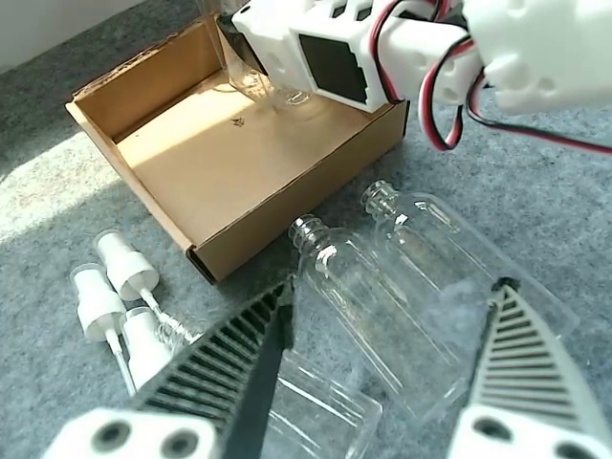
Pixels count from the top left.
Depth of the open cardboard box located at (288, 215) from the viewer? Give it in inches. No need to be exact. 10 inches
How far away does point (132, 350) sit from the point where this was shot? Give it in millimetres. 212 millimetres
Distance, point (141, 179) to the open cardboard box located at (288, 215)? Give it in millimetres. 111 millimetres
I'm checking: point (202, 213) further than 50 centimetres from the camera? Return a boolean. false
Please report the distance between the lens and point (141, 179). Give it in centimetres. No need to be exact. 29 centimetres
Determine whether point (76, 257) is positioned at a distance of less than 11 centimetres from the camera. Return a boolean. false
